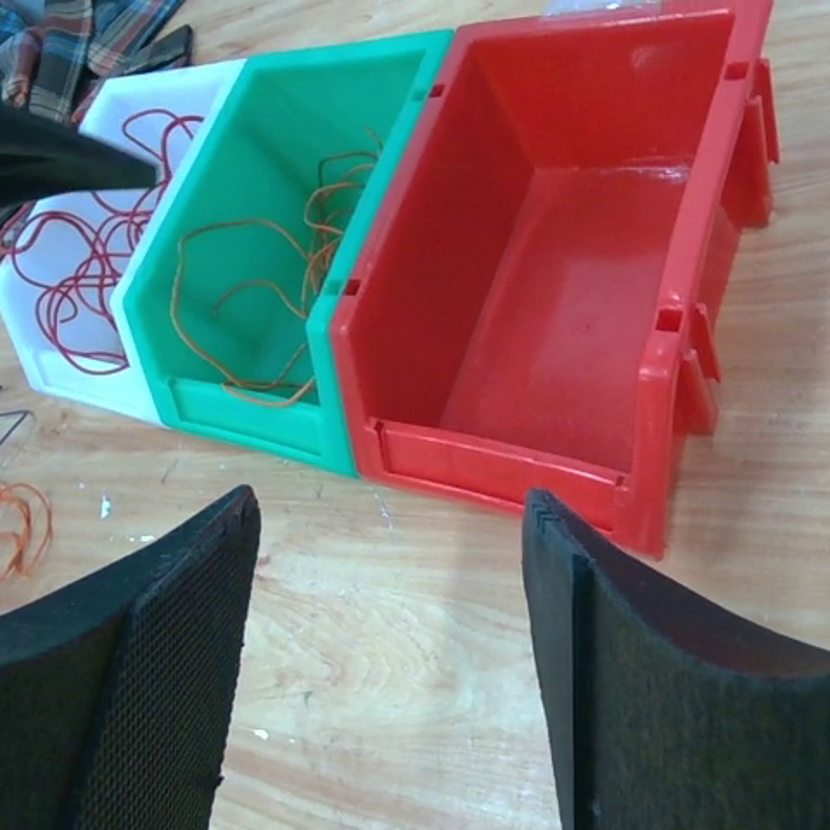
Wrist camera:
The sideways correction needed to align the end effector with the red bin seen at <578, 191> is 7.6cm right.
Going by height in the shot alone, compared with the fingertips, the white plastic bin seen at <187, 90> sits higher.
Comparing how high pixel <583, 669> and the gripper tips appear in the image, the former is lower.
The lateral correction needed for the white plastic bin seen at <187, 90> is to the left.
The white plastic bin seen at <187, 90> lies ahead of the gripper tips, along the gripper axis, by 30.1cm.
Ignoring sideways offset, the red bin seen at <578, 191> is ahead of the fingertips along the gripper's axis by 21.1cm.
